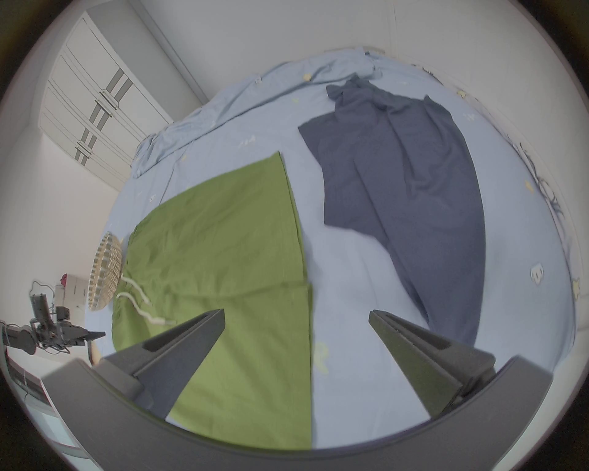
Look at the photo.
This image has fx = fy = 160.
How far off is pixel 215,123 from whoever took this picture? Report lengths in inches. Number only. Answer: 18.9
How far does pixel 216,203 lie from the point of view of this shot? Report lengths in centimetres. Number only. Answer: 28.0
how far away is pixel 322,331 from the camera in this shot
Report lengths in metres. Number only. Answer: 0.160
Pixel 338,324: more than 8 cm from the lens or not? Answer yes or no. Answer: yes
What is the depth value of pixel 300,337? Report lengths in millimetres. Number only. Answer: 157
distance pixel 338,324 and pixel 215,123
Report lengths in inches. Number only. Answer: 27.5
